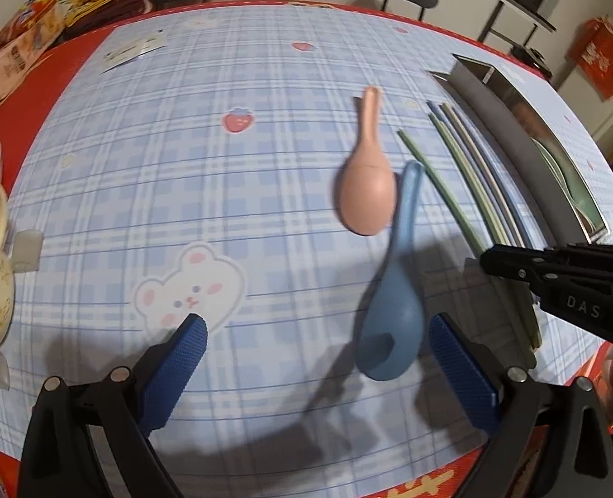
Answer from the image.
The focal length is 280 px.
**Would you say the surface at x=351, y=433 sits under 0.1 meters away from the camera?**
No.

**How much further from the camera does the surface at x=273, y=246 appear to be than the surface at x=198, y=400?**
Approximately 0.040 meters.

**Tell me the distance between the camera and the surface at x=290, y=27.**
Approximately 0.290 meters.

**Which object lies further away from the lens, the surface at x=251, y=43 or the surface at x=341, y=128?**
The surface at x=251, y=43.

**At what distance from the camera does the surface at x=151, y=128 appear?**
Approximately 0.189 meters.

